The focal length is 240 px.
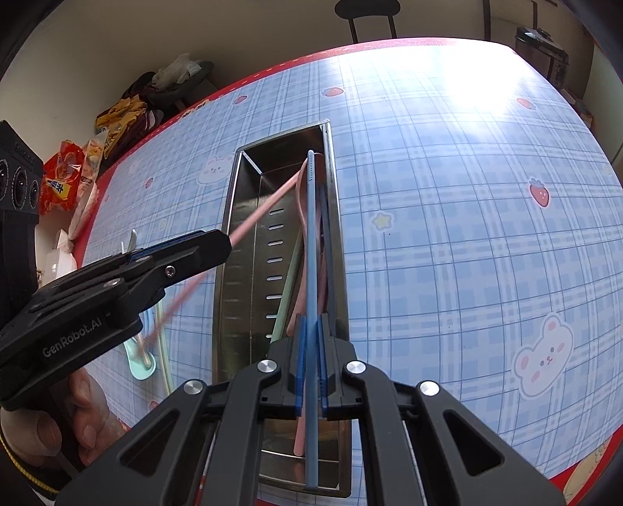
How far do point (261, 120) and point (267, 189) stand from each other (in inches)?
5.52

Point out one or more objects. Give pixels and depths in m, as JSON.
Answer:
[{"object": "blue chopstick", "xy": [312, 273], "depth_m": 0.135}]

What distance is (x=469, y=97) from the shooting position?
19.4cm

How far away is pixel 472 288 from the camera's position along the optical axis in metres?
0.143

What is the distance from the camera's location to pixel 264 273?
0.673 feet

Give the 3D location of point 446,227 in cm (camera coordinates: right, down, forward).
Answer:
(10.6, -2.4, 16.5)

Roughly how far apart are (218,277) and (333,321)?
9.4cm

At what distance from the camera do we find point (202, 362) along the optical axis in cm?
20.0

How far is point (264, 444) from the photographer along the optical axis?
15.3cm

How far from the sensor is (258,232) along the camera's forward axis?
0.222 meters

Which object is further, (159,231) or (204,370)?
(159,231)

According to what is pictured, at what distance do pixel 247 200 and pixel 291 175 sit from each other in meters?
0.052

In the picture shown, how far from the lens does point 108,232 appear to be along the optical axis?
383 millimetres

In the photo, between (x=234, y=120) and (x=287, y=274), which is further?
(x=234, y=120)

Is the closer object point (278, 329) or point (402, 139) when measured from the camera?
point (278, 329)

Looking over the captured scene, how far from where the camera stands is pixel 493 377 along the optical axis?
116mm

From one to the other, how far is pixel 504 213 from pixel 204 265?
0.729ft

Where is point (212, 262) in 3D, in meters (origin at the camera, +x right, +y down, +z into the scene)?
(-0.051, 0.002, 0.119)
